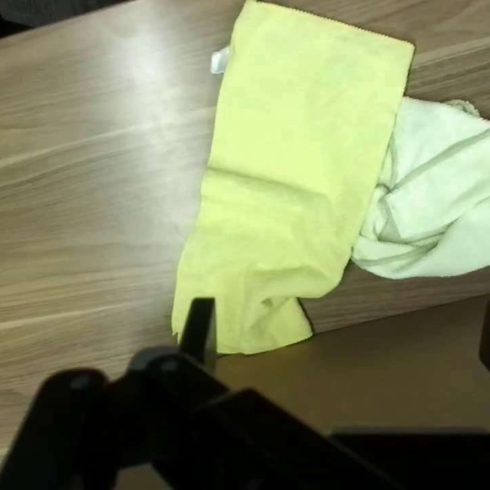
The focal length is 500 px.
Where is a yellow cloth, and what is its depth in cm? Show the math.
Position in the image: (313, 84)
Opposite edges: (207, 168), (366, 208)
Span in pixels = √((366 - 207)² + (208 - 168)²) = 164 px
Real span ≈ 15.4 cm
Distance from the camera = focal length × real span / span in pixels = 500 × 15.4 / 164 = 47.0 cm
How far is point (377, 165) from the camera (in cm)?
44.9
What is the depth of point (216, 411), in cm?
9.2
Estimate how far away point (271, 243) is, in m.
0.49
